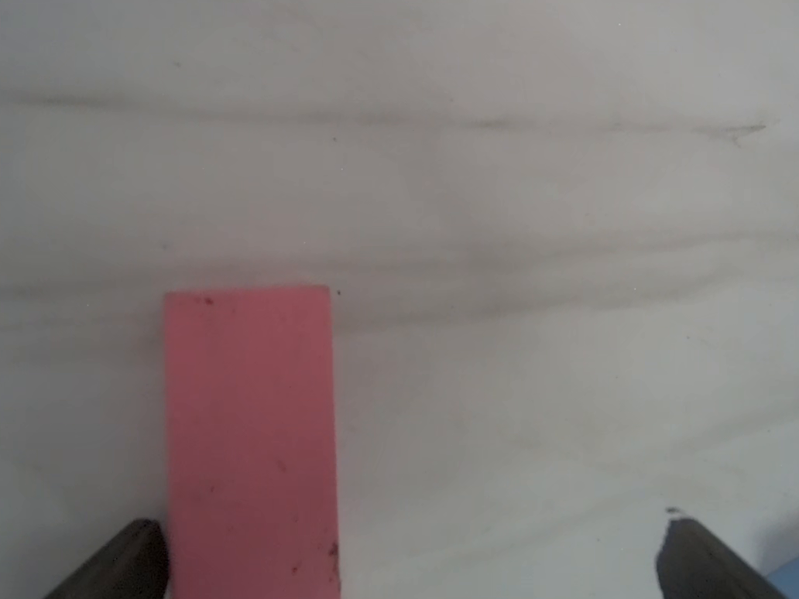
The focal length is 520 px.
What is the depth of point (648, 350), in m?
0.143
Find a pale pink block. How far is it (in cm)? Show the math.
Position in the image: (248, 354)
Edge pixels: (170, 485), (335, 479)
Size in the image = sqrt((335 - 170)**2 + (485 - 479)**2) = 165 px
Actual size ~ 2.8 cm
Depth = focal length * actual size / size in the image = 520 * 2.8 / 165 = 8.8 cm
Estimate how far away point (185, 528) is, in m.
0.086
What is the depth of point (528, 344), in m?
0.129
